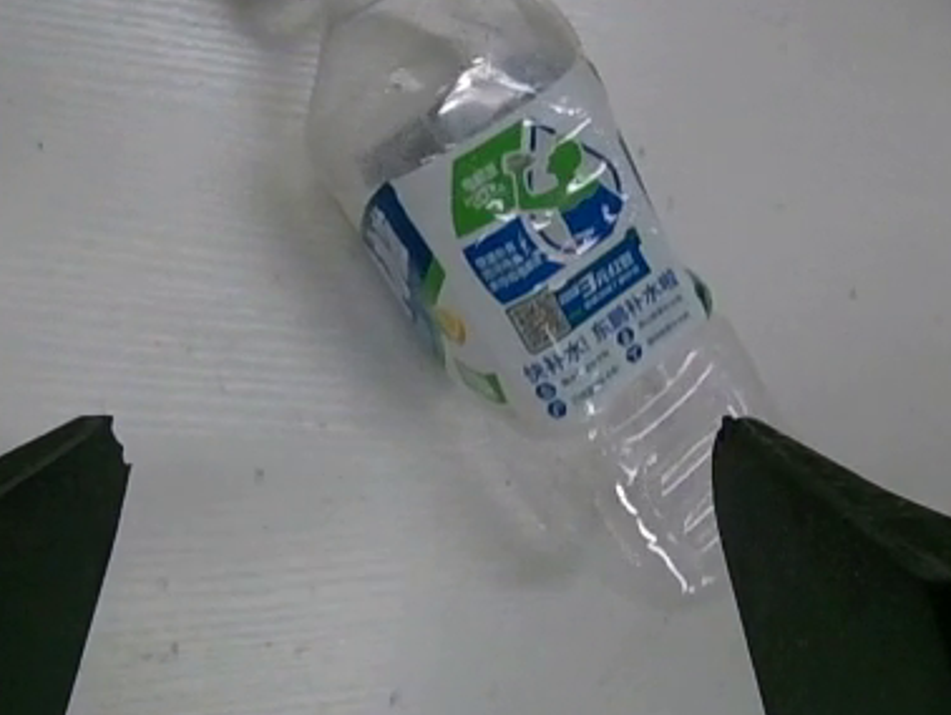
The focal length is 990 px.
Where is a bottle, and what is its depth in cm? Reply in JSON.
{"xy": [476, 162], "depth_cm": 20.2}
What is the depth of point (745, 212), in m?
0.31
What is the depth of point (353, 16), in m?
0.22
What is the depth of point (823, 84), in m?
0.32
